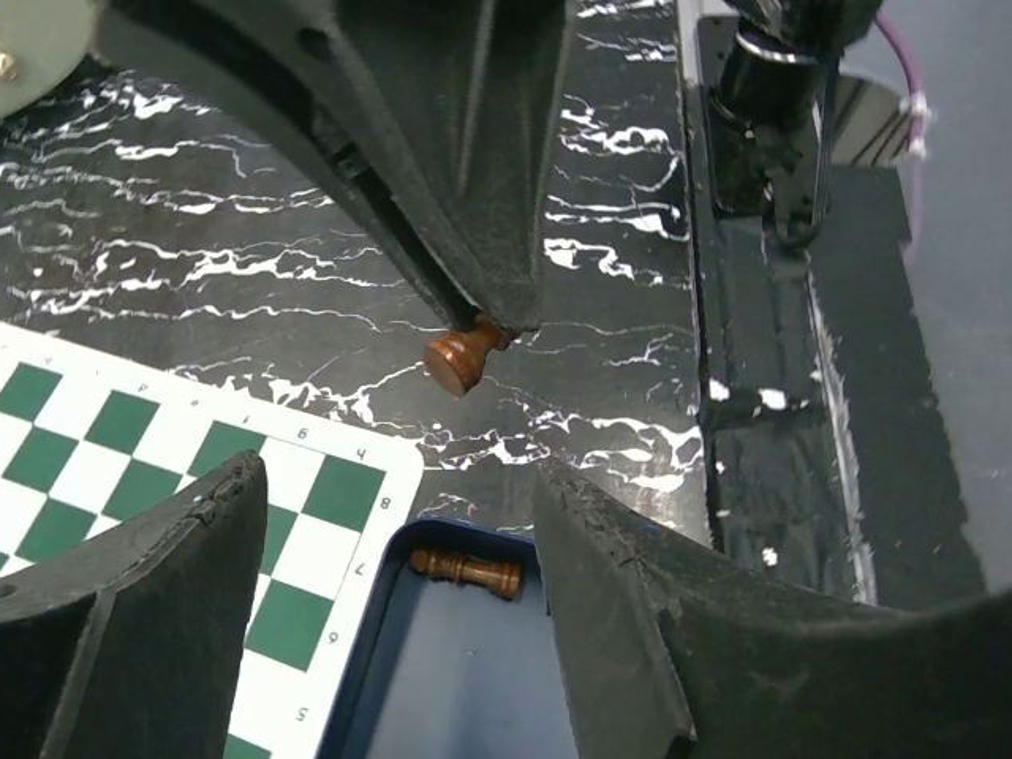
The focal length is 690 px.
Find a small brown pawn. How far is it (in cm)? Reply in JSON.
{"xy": [441, 565], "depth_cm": 33.8}
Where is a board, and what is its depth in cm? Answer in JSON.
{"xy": [49, 435], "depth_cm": 41.5}
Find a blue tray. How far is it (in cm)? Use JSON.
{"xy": [451, 694], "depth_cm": 32.2}
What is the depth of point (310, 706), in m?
0.326
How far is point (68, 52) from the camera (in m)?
0.540
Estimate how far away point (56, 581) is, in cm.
7.8
